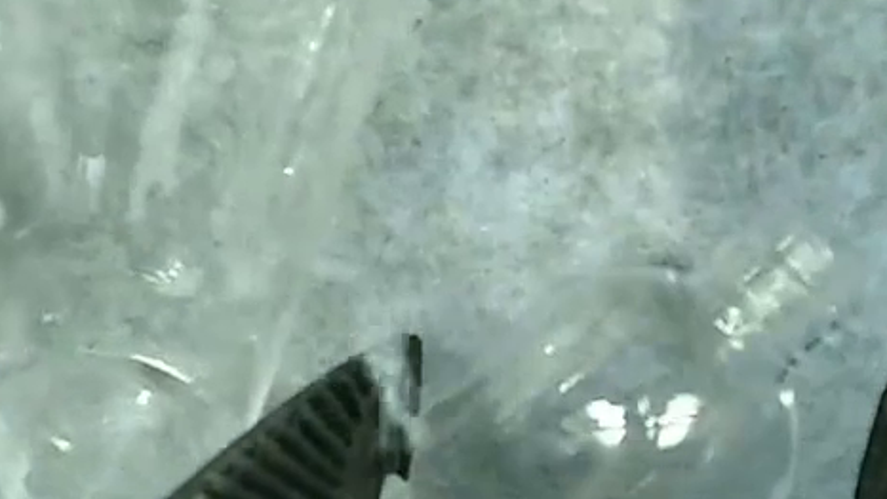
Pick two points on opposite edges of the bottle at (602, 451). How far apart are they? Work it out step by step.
True size ~ 6.1 cm
Edges: (425, 421), (789, 484)
Apparent size = sqrt((789 - 425)**2 + (484 - 421)**2) = 369 px
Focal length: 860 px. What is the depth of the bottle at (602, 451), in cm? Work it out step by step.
Distance from the camera = focal length * true size / apparent size = 860 * 6.1 / 369 = 14.2 cm
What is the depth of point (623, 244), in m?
0.126
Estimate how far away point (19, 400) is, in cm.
13.9
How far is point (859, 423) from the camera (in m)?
0.136
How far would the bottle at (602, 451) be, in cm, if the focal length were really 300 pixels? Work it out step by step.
Distance from the camera = focal length * true size / apparent size = 300 * 6.1 / 369 = 5.0 cm
